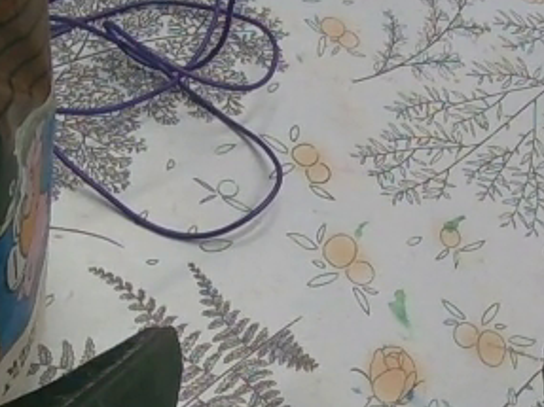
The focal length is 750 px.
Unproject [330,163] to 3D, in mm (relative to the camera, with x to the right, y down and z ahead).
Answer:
(21, -14, 261)

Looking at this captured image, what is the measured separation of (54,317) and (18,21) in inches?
4.74

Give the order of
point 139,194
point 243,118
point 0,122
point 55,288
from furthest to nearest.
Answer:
point 243,118, point 139,194, point 55,288, point 0,122

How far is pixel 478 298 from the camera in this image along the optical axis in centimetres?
25.0

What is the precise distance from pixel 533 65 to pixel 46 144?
234 mm

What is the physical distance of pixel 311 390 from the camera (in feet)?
0.720

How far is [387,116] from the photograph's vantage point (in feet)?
0.910

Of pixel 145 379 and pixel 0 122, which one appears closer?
pixel 0 122

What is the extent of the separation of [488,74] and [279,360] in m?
0.156

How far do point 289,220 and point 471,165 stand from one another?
3.11 inches

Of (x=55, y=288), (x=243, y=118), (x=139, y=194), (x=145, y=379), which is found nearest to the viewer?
(x=145, y=379)

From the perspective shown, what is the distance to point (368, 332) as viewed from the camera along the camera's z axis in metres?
0.234

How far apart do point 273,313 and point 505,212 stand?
10.1 cm

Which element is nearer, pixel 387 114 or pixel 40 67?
pixel 40 67

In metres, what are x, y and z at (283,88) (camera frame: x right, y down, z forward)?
(0.005, -0.041, 0.271)

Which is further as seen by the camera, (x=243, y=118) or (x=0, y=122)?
(x=243, y=118)

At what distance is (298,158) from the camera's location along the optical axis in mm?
258

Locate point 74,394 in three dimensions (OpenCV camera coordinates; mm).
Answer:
(-28, 27, 108)

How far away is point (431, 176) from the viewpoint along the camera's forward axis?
0.269 m

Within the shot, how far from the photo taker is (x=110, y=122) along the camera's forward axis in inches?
9.68

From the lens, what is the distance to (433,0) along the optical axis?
31.4cm

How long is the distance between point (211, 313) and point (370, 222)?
6.5 centimetres

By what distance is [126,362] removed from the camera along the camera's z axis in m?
0.123
